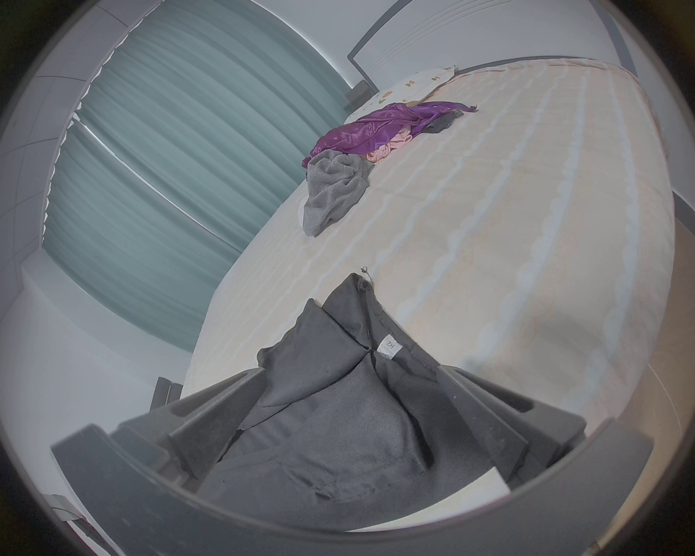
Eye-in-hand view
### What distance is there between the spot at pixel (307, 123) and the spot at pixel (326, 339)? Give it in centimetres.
169.1

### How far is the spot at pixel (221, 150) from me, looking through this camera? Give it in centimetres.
109.5

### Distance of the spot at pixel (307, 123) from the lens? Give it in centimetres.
123.5

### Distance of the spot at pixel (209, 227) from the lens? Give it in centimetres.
136.4

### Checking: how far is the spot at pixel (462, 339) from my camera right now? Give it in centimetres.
12.8

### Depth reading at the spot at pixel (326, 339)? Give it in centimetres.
21.4

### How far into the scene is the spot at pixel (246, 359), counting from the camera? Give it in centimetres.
34.1

